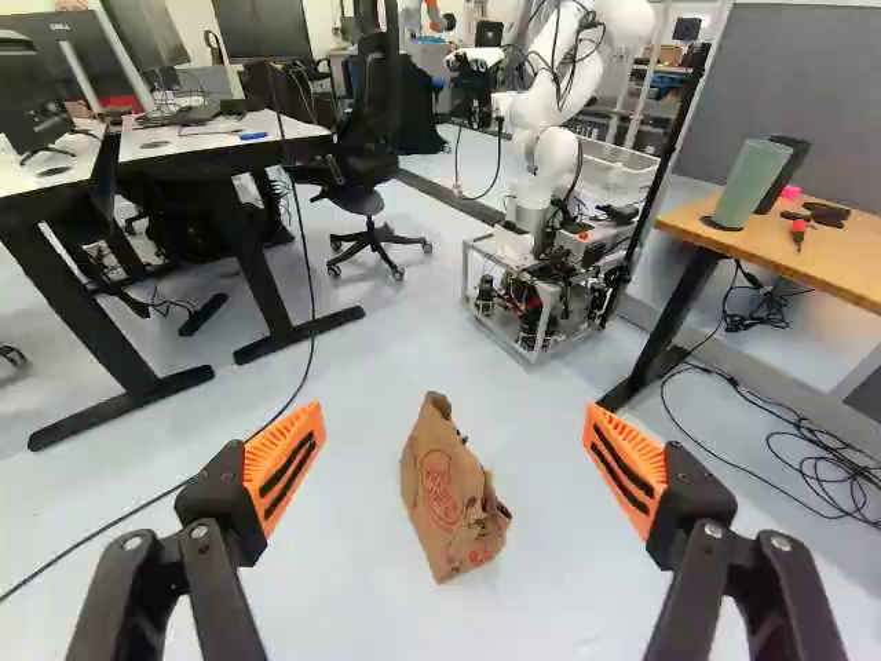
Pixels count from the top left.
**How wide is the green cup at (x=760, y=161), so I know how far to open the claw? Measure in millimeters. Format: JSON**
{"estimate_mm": 80}

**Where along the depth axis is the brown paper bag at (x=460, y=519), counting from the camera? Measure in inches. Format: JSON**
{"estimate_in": 30.2}

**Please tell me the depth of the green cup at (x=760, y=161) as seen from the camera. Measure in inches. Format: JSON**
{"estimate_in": 25.2}

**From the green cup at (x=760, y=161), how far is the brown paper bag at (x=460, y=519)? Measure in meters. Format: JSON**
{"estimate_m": 0.986}

